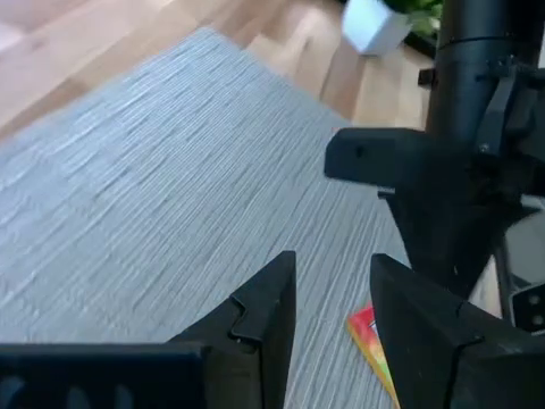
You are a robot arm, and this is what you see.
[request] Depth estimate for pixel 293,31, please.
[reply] It's about 46.1 cm away.
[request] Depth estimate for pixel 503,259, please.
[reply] It's about 34.4 cm away.
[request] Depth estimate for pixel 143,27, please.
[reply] It's about 35.5 cm away.
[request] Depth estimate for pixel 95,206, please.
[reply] It's about 23.8 cm away.
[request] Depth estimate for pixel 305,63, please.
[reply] It's about 43.0 cm away.
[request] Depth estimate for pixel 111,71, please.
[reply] It's about 30.8 cm away.
